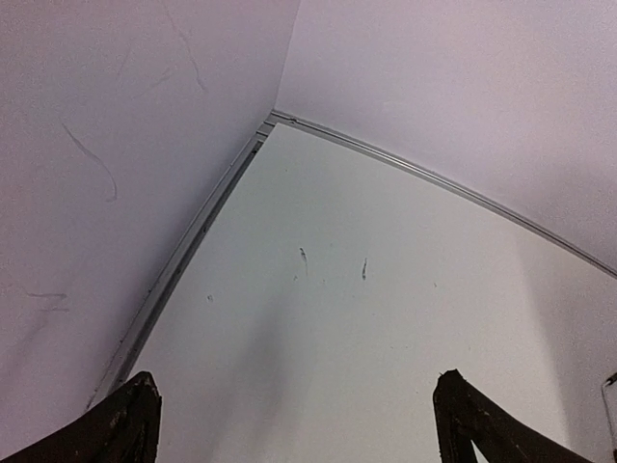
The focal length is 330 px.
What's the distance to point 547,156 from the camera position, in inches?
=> 16.1 inches
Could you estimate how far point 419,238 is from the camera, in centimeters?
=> 36.9 centimeters
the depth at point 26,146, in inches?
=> 3.6 inches
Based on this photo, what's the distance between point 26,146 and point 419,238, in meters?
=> 0.372 meters
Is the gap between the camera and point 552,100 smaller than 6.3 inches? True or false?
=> False
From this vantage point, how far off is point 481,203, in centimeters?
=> 47.4 centimeters
